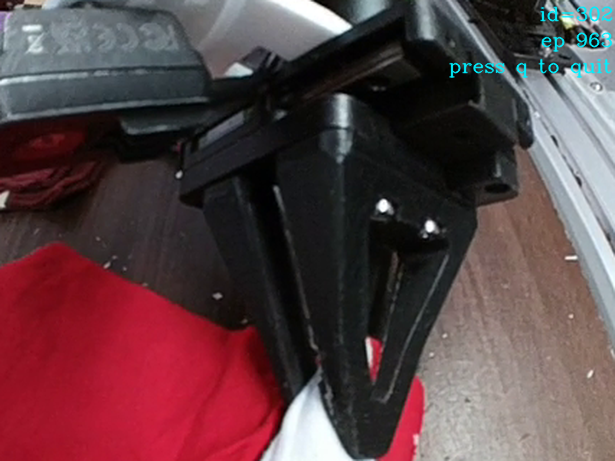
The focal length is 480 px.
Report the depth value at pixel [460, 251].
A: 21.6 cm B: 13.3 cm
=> B
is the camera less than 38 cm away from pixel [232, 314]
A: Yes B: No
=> A
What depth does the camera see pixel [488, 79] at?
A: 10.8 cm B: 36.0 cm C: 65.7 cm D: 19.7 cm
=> A
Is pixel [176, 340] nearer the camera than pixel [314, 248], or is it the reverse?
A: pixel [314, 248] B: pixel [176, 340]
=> A
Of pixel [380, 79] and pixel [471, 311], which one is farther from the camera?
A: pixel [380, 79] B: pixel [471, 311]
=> B
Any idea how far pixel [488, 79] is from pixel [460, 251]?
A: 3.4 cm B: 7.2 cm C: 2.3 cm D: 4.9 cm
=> D
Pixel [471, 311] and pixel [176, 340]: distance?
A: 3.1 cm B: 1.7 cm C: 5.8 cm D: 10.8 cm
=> D
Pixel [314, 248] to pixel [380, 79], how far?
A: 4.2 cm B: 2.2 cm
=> A
